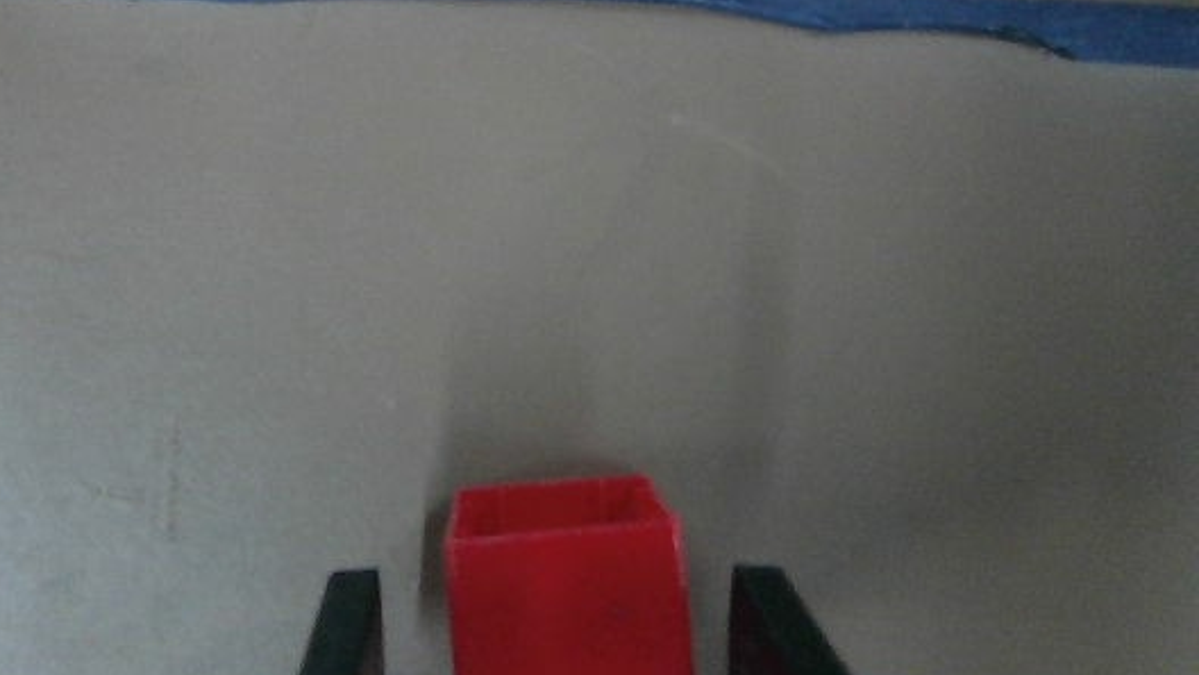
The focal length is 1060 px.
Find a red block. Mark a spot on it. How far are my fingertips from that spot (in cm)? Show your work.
Where the fingertips would meet: pixel (554, 626), depth ≈ 16.0 cm
Red block: pixel (566, 569), depth ≈ 13.8 cm
Ahead = object depth − fingertip depth = 13.8 − 16.0 = -2.2 cm
Right of the fingertips ≈ 0.0 cm
Down from the fingertips ≈ -1.6 cm
Straight-line distance = √(ahead² + right² + down²) = √((-2.2)² + 0.0² + (-1.6)²) = 2.7 cm
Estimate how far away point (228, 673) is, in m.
0.17
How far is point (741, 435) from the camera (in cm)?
16.9
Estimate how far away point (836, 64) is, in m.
0.17
